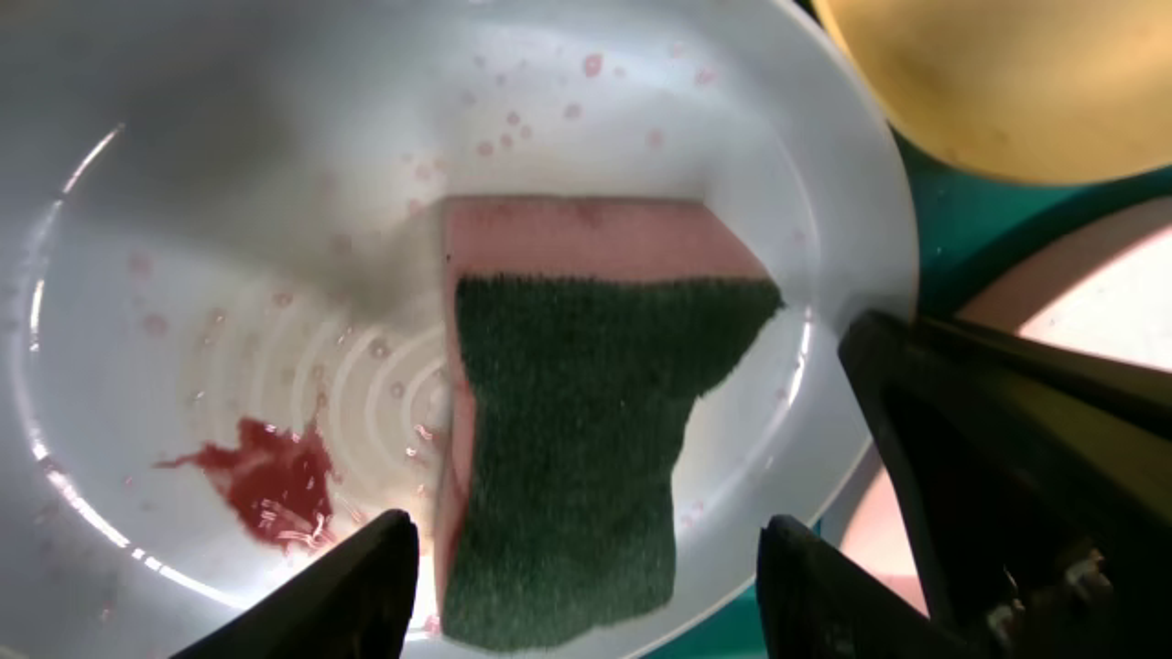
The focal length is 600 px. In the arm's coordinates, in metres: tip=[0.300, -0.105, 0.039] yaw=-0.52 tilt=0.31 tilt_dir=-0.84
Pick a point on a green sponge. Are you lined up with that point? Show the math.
Green sponge: pixel (596, 356)
Spot straight below the gripper: (557, 472)
Offset right in the picture ≈ 0.007 m
Offset up in the picture ≈ 0.025 m
Picture right, in the arm's axes = (cos(yaw), sin(yaw)) = (cos(-0.52), sin(-0.52)) = (0.868, -0.497)
Picture up, in the arm's axes = (-sin(yaw), cos(yaw)) = (0.497, 0.868)
Move = offset right × picture right + offset up × picture up = 0.007 × (0.868, -0.497) + 0.025 × (0.497, 0.868) = (0.019, 0.018) m
New position = tip + move = (0.300, -0.105) + (0.019, 0.018) = (0.319, -0.087) m
Length of the move = √(0.019² + 0.018²) = 0.026 m
Lined up (within 0.02 m)? 0.026 ≥ 0.02, so no
